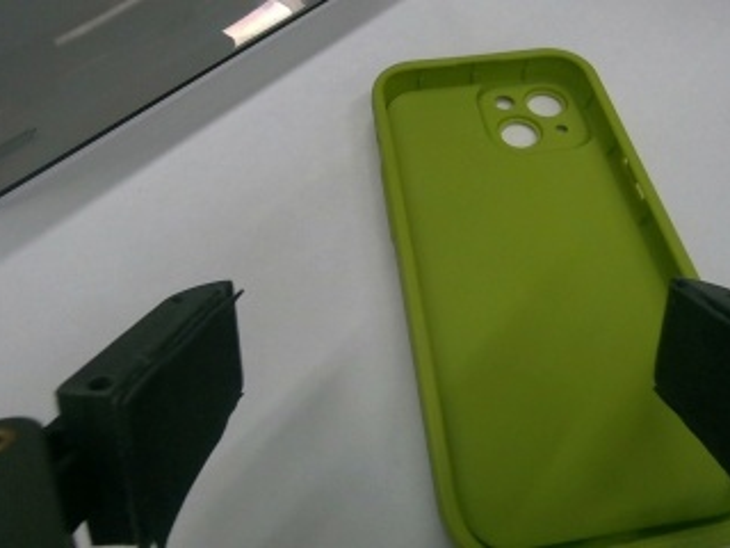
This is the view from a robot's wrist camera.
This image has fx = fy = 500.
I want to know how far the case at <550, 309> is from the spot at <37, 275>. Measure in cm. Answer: 14.6cm
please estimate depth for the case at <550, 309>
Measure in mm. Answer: 129mm
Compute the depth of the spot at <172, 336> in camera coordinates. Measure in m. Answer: 0.075m
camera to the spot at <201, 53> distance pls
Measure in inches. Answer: 7.4in
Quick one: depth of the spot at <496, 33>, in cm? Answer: 19.2cm
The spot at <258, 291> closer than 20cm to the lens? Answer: yes
